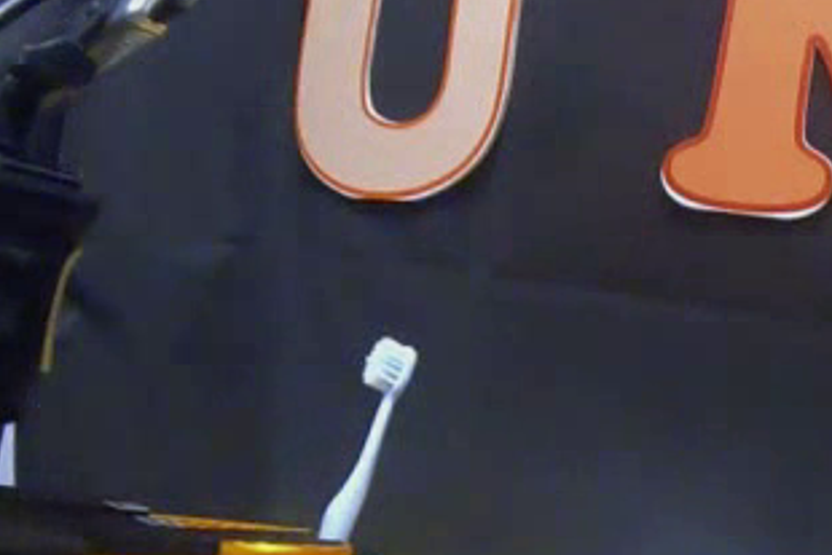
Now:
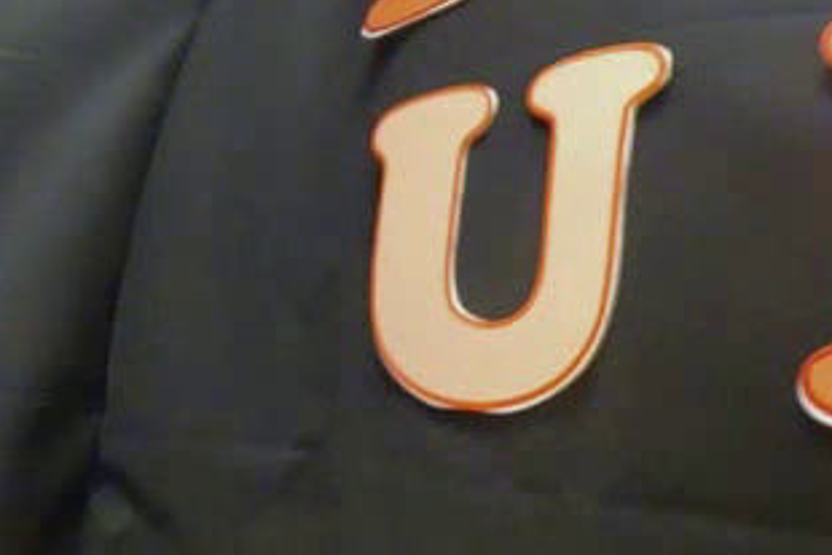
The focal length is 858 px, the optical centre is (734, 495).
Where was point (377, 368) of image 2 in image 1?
[298, 166]
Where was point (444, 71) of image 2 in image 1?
out of view
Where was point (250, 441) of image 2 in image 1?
[186, 246]
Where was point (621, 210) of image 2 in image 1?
[516, 28]
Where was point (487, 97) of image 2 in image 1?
out of view
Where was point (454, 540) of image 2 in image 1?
[367, 322]
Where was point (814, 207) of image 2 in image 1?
[686, 26]
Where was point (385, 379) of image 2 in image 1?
[305, 175]
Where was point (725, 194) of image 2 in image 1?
[610, 13]
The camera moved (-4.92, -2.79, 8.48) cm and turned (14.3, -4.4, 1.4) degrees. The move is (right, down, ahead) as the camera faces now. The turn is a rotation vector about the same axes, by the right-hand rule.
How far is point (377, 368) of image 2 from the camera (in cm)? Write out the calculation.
Same point in image 1: (298, 166)
Lens distortion: too large to triangulate
Depth ≈ 72.0 cm
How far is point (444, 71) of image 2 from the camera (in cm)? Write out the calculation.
Same point in image 1: out of view, so can't triangulate
Depth ≈ 68.3 cm
